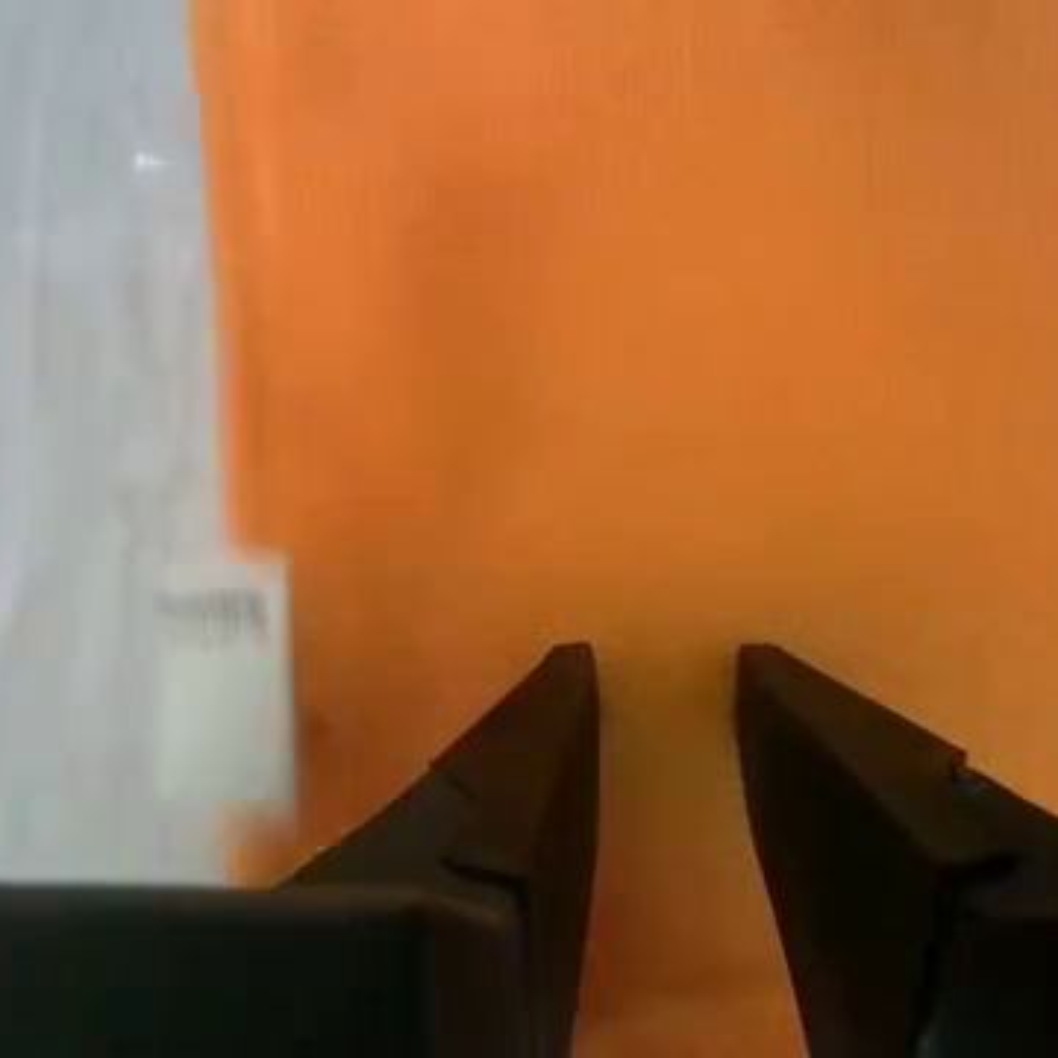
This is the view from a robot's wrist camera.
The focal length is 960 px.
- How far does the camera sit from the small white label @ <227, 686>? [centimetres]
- 12.0 cm
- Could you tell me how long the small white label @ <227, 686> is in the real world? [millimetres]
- 31 mm
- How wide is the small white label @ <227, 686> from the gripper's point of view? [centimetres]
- 1.7 cm
